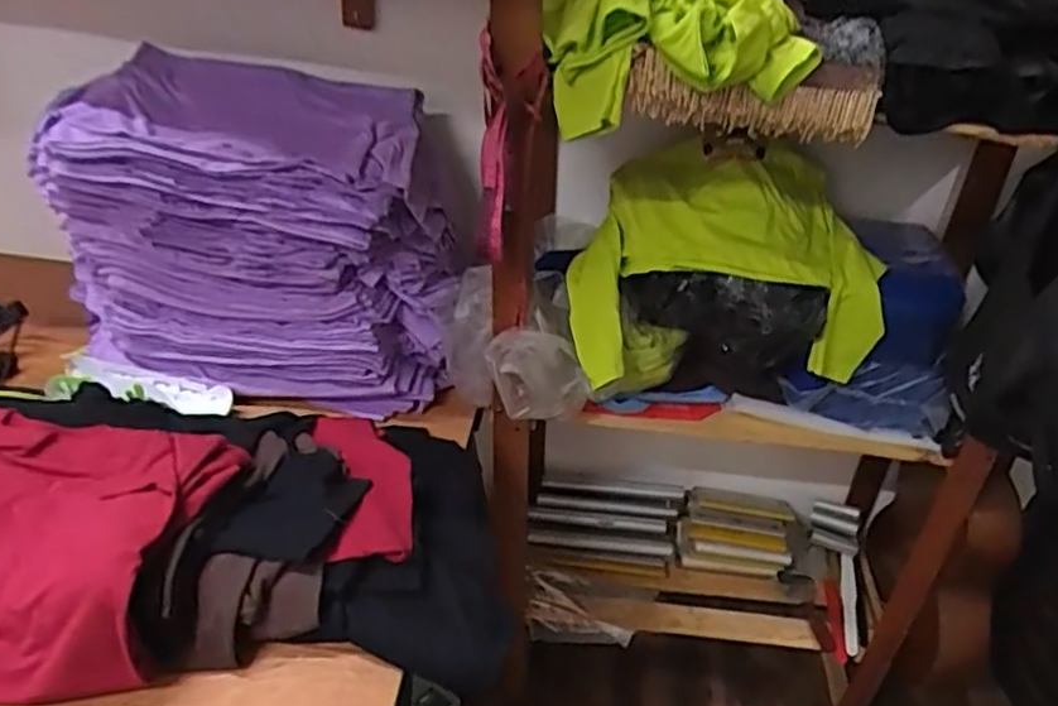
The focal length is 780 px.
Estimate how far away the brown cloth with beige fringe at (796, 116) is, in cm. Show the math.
Edges: (627, 84), (876, 109)
Real size ≈ 28.8 cm
Size in pixels = √((876 - 627)² + (109 - 84)²) = 250 px
Depth = focal length × real size / size in pixels = 780 × 28.8 / 250 = 89.9 cm
